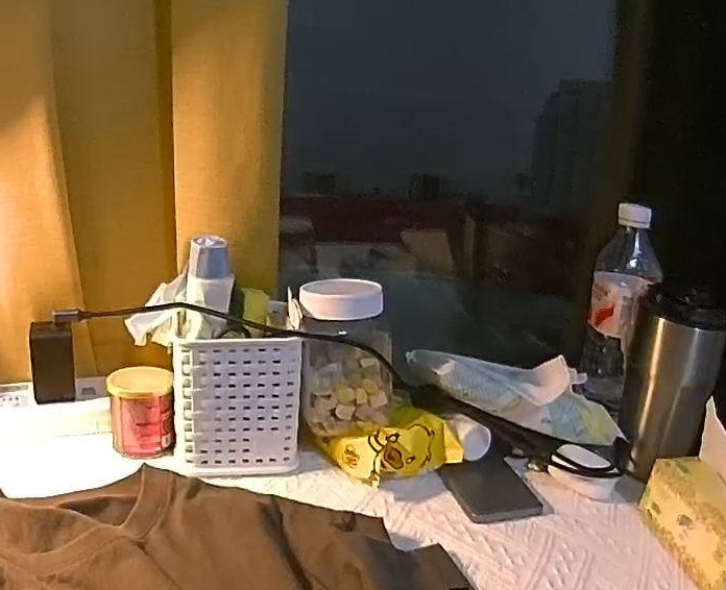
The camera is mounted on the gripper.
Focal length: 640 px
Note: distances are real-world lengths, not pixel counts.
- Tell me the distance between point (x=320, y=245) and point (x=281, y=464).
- approximately 35.4 cm
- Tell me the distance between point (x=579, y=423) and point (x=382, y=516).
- approximately 20.3 cm
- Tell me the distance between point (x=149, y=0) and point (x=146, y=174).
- approximately 16.0 cm
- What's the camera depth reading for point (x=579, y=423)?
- approximately 52.1 cm
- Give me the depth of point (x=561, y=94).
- approximately 90.7 cm
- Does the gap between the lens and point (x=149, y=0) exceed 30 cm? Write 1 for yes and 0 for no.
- 1
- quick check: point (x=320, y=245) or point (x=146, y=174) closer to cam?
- point (x=146, y=174)
